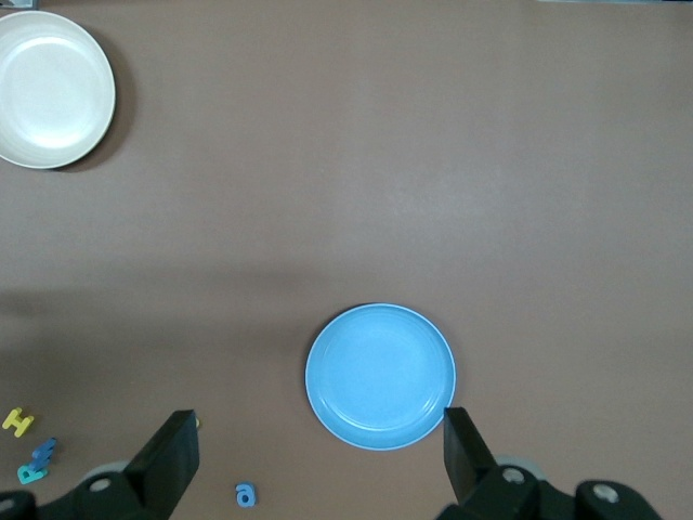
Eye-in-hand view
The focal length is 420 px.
How far is the blue plate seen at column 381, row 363 from where the picture was taken in cm? Number only. 56.9
How far laterally do the gripper fingers have to travel to be aligned with the blue plate in cm? Number only. Use signs: + is right. 5.9
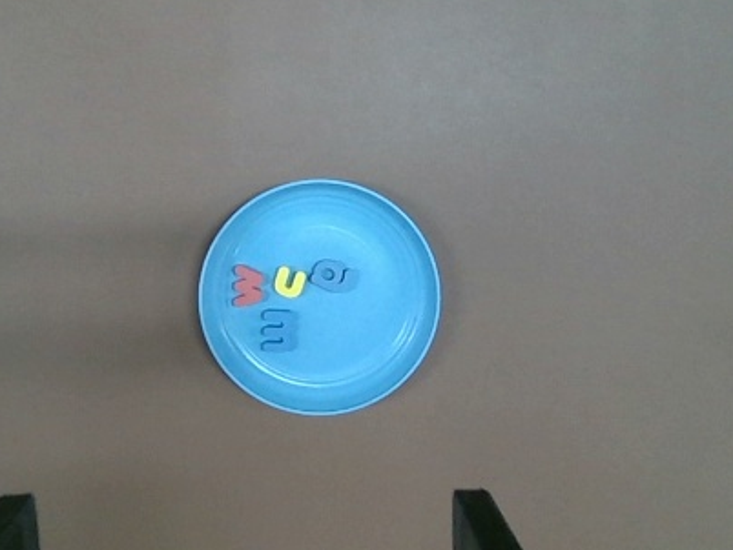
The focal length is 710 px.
How far is the blue plate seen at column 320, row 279 from where the picture was taken in cm? Number only. 59.2
How far laterally do the gripper fingers have to travel to be aligned with the blue plate in cm? Number only. Positive means right. 3.7
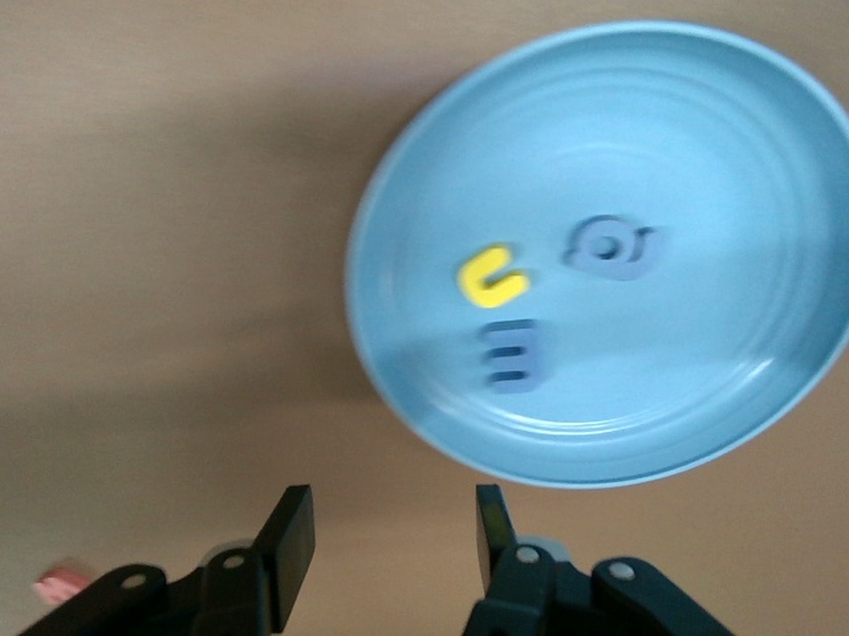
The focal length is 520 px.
How far is the blue plate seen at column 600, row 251 from where the picture was taken in cm? Number only. 20.9
How far laterally do the gripper fingers have to travel to be aligned with the blue plate in cm? Number only. Use signs: + is right. 8.2
